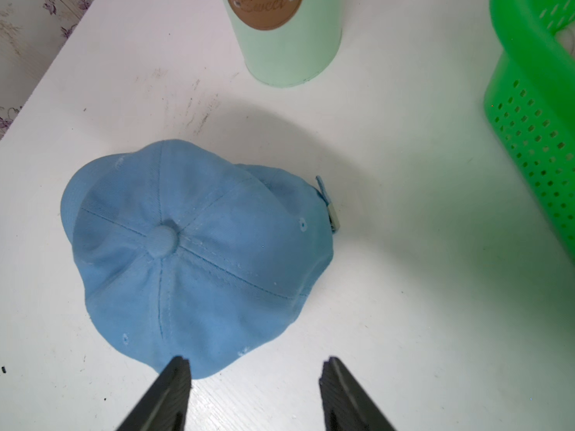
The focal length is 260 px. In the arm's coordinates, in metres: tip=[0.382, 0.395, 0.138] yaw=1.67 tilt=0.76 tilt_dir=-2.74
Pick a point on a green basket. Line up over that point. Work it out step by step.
Green basket: pixel (532, 110)
Where the gripper would land: (294, 328)
Gap right in the picture ≈ 0.155 m
Gap up in the picture ≈ 0.127 m
Picture right, in the arm's axes = (cos(yaw), sin(yaw)) = (cos(1.67), sin(1.67)) = (-0.099, 0.995)
Picture up, in the arm's axes = (-sin(yaw), cos(yaw)) = (-0.995, -0.099)
Move = gap right × picture right + gap up × picture up = 0.155 × (-0.099, 0.995) + 0.127 × (-0.995, -0.099) = (-0.142, 0.142) m
New position = tip + move = (0.382, 0.395) + (-0.142, 0.142) = (0.240, 0.537) m
Length of the move = √((-0.142)² + 0.142²) = 0.201 m
Already lined up (within 0.02 m)? 0.201 ≥ 0.02, so no
